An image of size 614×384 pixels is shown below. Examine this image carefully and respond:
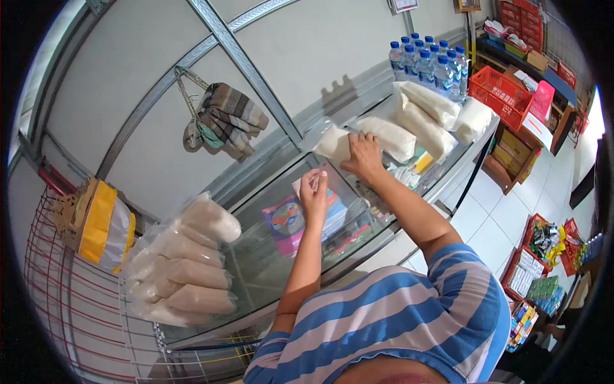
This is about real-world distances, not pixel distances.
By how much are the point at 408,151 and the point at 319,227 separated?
321 mm

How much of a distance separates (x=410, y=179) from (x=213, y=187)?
1.200m

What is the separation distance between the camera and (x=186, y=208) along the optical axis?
50.7cm

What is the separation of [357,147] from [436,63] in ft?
1.228

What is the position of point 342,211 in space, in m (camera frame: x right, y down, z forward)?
(0.105, 0.089, 0.624)

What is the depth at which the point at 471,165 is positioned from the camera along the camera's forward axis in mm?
1258

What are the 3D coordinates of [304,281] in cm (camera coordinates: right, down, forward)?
(-1.0, 21.3, 39.3)

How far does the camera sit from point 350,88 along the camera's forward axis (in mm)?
1274

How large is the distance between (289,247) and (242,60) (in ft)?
2.911

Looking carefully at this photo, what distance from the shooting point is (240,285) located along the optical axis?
73.5cm

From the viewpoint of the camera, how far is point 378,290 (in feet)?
0.883

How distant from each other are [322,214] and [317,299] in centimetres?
18.9

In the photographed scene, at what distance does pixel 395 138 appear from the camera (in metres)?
0.493

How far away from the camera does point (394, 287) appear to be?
25.9 centimetres

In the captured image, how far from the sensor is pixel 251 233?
0.938 m

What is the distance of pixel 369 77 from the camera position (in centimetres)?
114.0

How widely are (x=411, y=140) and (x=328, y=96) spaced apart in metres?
0.880

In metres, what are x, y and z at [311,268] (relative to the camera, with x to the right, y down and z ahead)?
(0.004, 0.188, 0.410)
